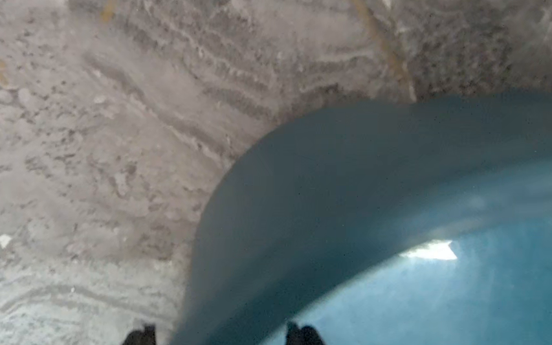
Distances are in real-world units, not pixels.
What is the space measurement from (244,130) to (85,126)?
0.126 ft

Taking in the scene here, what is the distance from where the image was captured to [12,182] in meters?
0.103

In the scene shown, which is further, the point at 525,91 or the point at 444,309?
the point at 444,309

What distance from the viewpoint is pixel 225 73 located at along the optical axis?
100 mm

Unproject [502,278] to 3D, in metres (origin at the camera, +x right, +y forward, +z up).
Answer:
(0.061, 0.135, -0.026)

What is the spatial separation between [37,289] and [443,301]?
111mm

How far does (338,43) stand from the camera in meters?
0.101

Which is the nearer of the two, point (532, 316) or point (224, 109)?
point (224, 109)

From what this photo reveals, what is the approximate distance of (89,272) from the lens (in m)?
0.115

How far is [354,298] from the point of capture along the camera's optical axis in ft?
0.424

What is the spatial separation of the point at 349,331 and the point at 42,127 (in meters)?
0.097

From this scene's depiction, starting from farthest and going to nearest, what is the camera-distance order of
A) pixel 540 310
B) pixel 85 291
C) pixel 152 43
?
pixel 540 310, pixel 85 291, pixel 152 43

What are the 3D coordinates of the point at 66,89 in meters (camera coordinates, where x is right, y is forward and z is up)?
(-0.049, 0.096, 0.018)

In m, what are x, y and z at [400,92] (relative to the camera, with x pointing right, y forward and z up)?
(0.029, 0.108, 0.019)

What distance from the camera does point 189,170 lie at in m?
0.108

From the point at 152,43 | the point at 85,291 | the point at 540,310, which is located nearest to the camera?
the point at 152,43

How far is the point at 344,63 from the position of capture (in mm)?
103

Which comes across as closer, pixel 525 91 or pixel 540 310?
pixel 525 91

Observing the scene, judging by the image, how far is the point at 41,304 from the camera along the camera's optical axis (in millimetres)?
117

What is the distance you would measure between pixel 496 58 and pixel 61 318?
128mm

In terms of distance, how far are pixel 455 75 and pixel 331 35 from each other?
3.2 centimetres

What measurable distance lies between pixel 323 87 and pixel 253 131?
0.019m

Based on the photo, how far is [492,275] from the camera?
0.438ft
